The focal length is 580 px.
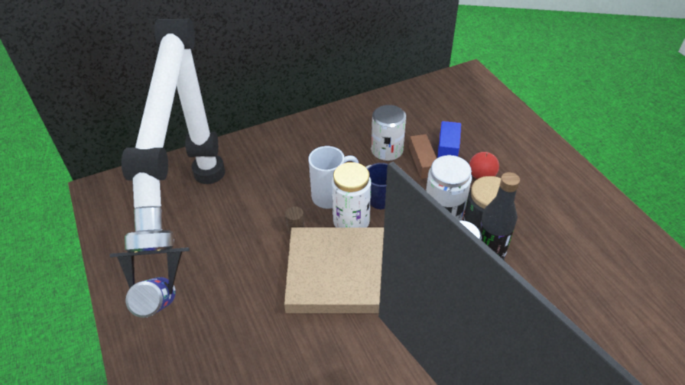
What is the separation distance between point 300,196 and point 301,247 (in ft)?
0.540

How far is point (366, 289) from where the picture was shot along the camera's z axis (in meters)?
1.062

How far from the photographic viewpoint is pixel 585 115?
105.49 inches

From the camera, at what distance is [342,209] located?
113.3 cm

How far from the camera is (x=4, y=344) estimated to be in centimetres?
192.9

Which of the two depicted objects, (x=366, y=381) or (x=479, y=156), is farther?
(x=479, y=156)

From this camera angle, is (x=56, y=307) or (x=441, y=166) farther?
(x=56, y=307)

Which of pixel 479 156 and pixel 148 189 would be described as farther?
pixel 479 156

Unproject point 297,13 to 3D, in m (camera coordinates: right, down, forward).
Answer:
(-0.109, -0.438, 1.417)

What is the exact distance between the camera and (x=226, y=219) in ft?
4.005

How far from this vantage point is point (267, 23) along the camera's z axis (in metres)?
1.400

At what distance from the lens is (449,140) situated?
1.287 meters

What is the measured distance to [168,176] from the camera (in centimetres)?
131.1

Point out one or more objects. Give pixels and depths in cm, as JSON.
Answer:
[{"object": "bottle", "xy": [501, 216], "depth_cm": 100.8}, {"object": "jar", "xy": [351, 195], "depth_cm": 109.7}, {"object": "cylinder", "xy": [294, 218], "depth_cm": 115.5}, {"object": "can", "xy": [387, 132], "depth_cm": 126.6}]

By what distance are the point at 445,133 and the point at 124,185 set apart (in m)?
0.728

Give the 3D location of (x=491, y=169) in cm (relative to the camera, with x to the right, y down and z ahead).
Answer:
(32.0, -4.8, 124.6)

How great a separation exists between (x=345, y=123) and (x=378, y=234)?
38.0cm

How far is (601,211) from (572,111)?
1.629 m
